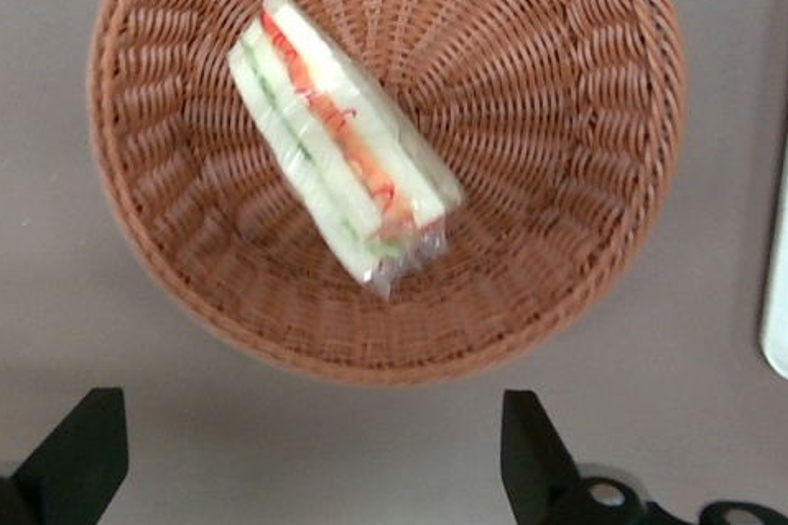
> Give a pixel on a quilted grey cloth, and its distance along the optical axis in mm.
not in this picture
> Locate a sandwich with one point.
(338, 145)
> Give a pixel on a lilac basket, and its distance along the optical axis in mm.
can't see any lilac basket
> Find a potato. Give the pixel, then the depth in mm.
not found
